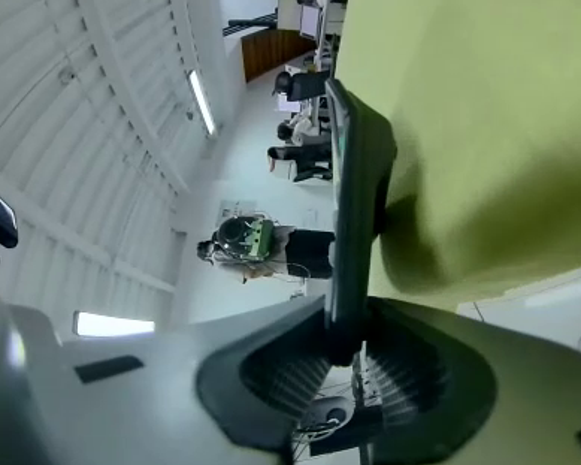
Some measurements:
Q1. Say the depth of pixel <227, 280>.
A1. approx. 346 centimeters

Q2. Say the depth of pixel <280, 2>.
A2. approx. 366 centimeters

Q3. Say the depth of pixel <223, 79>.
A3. approx. 383 centimeters

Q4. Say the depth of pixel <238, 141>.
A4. approx. 435 centimeters

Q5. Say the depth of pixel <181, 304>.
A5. approx. 338 centimeters

